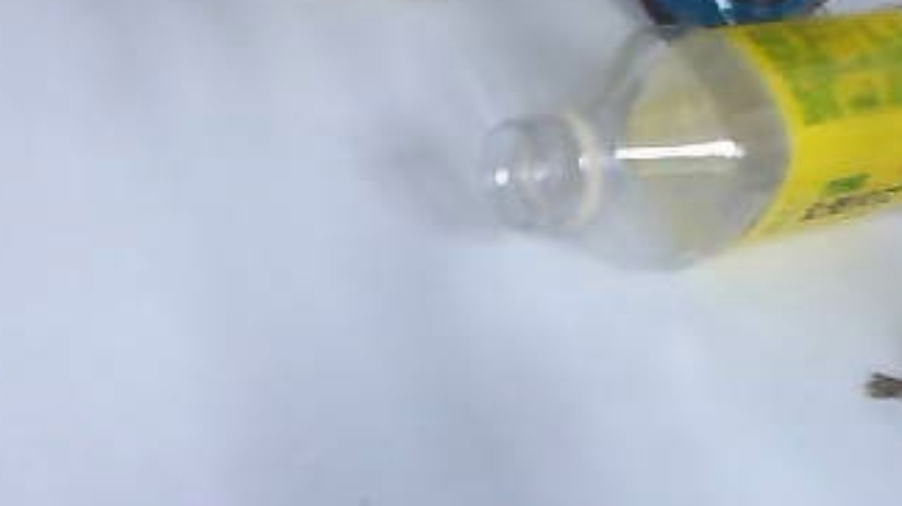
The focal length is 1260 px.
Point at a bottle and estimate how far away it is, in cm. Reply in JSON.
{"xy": [725, 134], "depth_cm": 32.9}
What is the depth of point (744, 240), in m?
0.357
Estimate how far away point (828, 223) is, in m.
0.400
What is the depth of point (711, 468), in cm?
32.4
